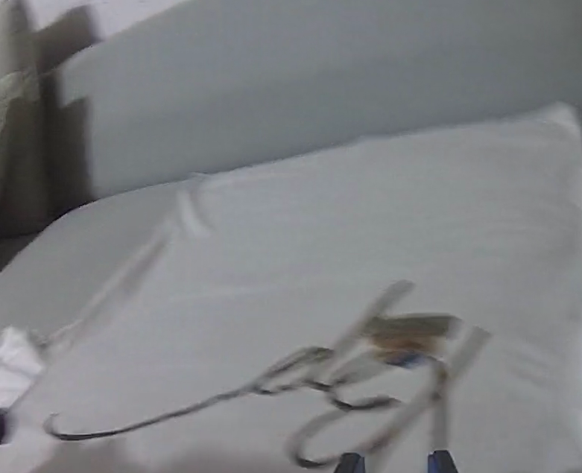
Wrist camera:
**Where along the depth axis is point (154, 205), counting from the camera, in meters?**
That's 0.685m.

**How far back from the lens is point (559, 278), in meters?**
I'd estimate 0.296m.

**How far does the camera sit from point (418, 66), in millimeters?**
Its depth is about 579mm.

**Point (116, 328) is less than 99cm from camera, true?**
yes

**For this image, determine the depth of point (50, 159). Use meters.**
Close to 0.937m.

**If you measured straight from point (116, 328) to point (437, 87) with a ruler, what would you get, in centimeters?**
Looks like 40.1cm.

